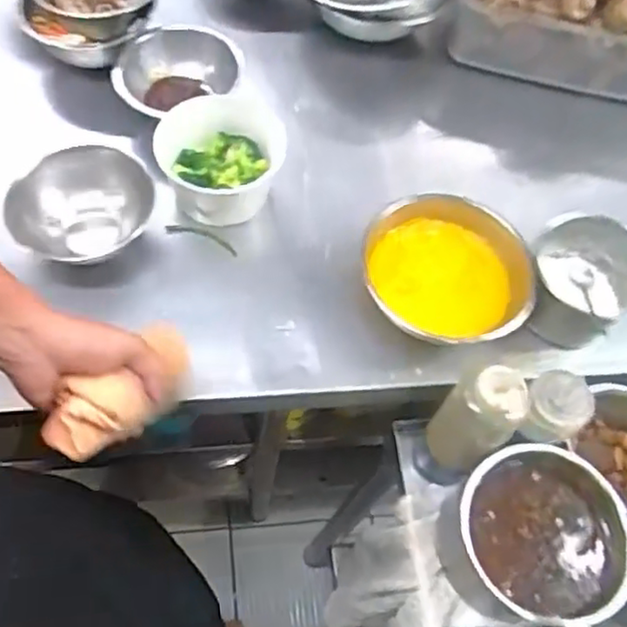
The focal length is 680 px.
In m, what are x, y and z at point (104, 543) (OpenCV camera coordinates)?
(-0.243, 0.268, 0.777)

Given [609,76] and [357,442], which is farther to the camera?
[357,442]

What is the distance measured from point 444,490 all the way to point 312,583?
787mm

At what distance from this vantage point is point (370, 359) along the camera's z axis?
711 millimetres

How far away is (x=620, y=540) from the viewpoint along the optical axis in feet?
2.15

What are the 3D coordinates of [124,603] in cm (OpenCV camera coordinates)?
(-21.3, 32.7, 75.5)

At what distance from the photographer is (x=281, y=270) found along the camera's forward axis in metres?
0.75

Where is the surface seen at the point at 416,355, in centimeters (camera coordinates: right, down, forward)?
(10.4, 4.3, 71.1)

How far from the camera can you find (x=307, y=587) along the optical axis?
4.652 ft

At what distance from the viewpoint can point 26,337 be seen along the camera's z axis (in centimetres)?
47.6

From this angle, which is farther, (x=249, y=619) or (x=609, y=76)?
(x=249, y=619)

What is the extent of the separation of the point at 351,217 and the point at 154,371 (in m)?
0.37

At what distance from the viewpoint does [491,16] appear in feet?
2.79

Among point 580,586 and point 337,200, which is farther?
point 337,200

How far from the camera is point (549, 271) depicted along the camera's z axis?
0.76 m

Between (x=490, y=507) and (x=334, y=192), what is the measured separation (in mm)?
400

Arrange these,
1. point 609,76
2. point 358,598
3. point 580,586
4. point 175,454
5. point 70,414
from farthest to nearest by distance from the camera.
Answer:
point 175,454
point 609,76
point 358,598
point 580,586
point 70,414

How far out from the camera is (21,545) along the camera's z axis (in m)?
0.74

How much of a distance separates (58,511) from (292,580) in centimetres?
77.7

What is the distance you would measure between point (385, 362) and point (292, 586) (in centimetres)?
88.7

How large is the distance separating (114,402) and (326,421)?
0.49 meters

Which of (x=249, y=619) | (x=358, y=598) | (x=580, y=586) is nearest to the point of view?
(x=580, y=586)

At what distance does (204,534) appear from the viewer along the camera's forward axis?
4.791ft
